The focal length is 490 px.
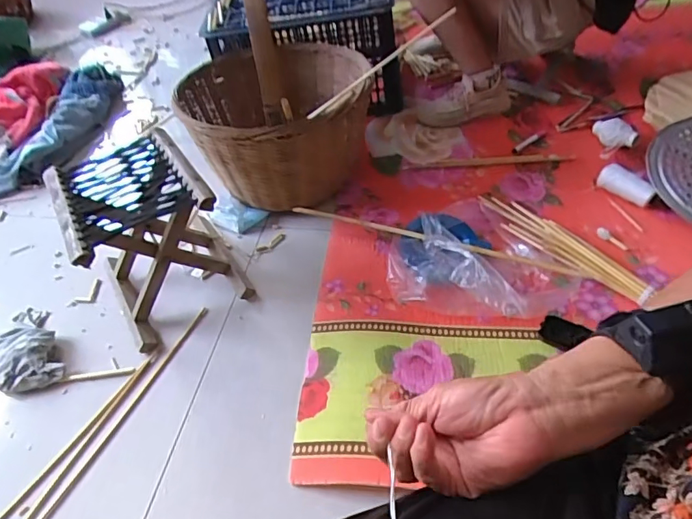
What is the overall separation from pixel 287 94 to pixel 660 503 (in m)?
1.03

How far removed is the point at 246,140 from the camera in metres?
0.86

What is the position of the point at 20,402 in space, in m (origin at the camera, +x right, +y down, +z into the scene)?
(-0.539, 0.237, 0.815)

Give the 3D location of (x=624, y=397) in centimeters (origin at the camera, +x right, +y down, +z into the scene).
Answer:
(17.2, 8.5, 30.3)

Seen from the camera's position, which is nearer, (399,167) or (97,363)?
(97,363)

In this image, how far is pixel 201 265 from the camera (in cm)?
89.8

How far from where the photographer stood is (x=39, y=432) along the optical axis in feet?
2.57

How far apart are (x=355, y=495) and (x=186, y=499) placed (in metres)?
0.25

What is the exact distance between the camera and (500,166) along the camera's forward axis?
1091mm

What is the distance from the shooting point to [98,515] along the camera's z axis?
2.398ft

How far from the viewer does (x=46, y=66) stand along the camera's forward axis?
132.3cm

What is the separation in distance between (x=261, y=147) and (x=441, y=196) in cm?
39.7

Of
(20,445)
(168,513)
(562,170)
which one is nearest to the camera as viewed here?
(168,513)

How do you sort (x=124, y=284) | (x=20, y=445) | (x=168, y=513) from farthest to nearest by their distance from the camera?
(x=124, y=284)
(x=20, y=445)
(x=168, y=513)

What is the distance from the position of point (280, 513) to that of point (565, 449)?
1.841 ft

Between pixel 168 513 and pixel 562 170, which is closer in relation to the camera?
pixel 168 513

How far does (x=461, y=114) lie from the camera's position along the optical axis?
46.54 inches

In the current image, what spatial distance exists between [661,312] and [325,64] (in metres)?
0.89

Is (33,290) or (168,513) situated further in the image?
(33,290)

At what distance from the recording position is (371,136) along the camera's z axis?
3.951 feet

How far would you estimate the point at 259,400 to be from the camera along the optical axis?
79.0cm

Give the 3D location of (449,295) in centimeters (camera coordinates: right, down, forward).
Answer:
(17.9, 6.2, 84.8)

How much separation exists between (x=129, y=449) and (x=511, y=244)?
741 millimetres
